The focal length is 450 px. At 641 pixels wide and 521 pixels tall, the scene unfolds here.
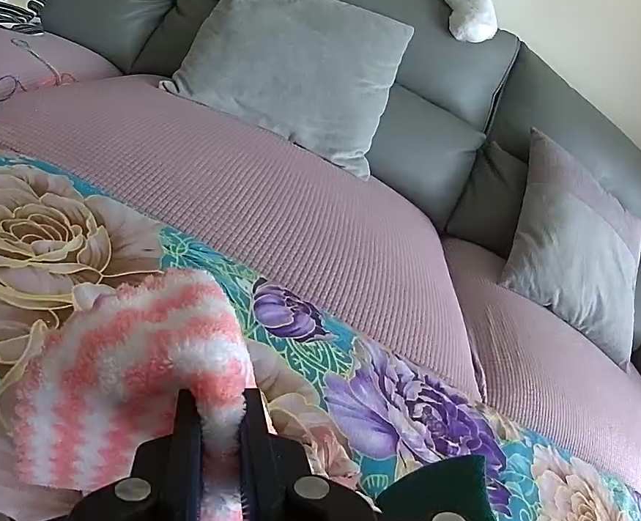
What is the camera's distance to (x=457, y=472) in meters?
0.253

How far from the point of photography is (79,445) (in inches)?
4.30

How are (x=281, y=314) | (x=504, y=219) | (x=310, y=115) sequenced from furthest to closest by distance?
(x=504, y=219) → (x=310, y=115) → (x=281, y=314)

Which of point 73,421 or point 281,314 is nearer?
point 73,421

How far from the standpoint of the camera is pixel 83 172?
1.364 ft

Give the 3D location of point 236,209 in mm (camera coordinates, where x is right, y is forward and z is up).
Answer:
(-92, 497, 58)

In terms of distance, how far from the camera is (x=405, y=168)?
0.932 meters

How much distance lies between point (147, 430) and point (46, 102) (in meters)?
0.574

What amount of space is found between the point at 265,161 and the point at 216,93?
204 millimetres

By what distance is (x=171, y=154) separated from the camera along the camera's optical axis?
0.528 meters

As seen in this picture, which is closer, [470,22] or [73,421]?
[73,421]

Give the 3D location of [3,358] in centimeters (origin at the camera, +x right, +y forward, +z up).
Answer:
(-17.4, 20.0, -5.4)

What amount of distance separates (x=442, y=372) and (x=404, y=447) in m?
0.160

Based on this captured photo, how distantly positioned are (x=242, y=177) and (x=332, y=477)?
1.352ft

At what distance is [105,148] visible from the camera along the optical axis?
47.2cm

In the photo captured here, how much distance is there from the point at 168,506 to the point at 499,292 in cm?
79.0

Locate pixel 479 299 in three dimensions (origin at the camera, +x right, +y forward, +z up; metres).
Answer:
(0.278, 0.744, -0.062)

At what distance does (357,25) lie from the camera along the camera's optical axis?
32.83 inches

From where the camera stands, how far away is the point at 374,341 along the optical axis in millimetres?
432

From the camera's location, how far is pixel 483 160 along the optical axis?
3.248 feet

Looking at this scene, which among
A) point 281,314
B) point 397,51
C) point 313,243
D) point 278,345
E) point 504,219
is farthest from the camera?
point 504,219

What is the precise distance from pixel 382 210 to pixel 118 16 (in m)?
0.744

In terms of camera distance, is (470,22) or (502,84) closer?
(470,22)
